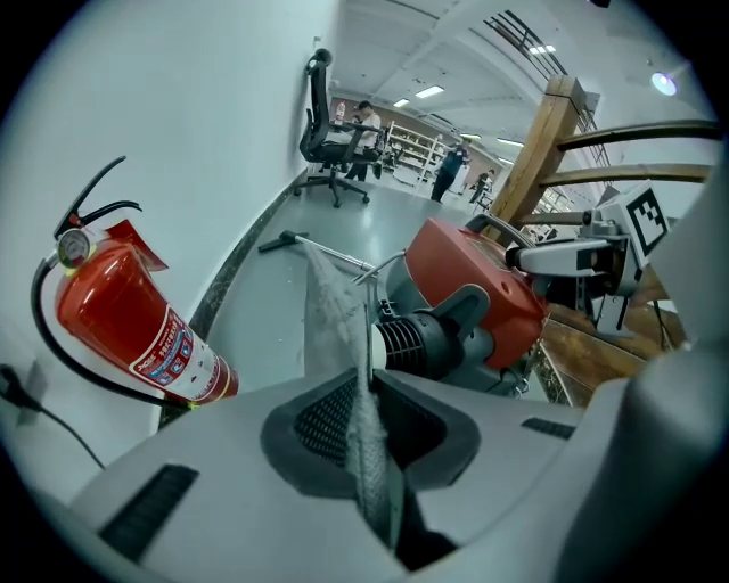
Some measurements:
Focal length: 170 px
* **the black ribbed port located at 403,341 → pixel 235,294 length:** 623 millimetres
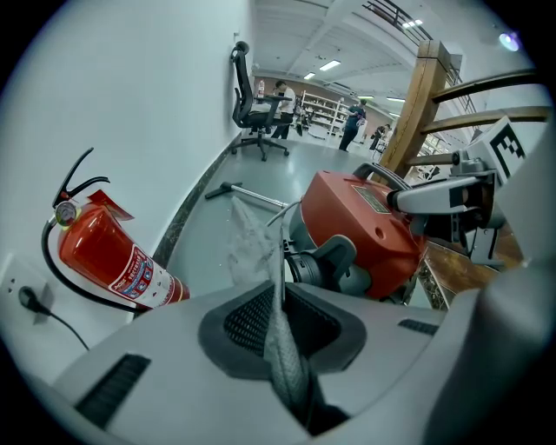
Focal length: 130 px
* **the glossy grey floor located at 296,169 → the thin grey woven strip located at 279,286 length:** 1309 millimetres
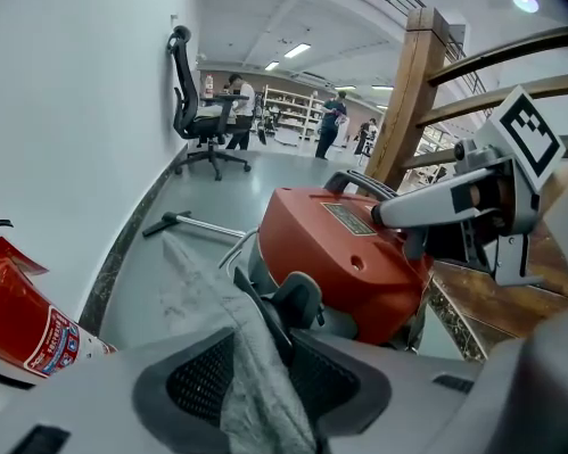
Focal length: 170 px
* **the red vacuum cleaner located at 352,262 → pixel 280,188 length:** 115 millimetres
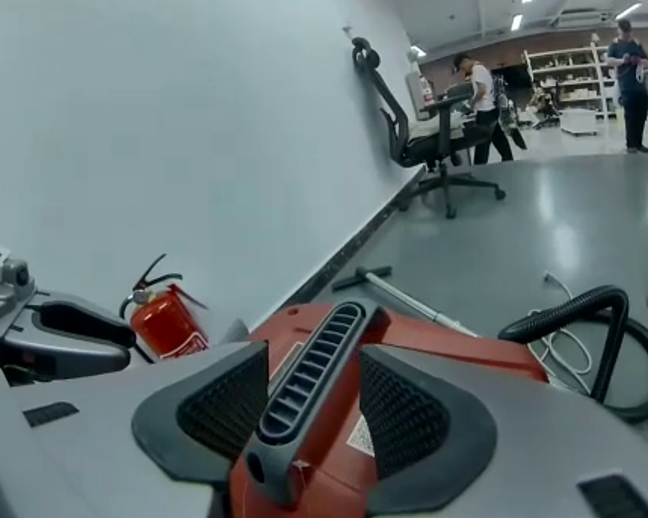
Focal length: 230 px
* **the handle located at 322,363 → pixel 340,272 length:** 953 millimetres
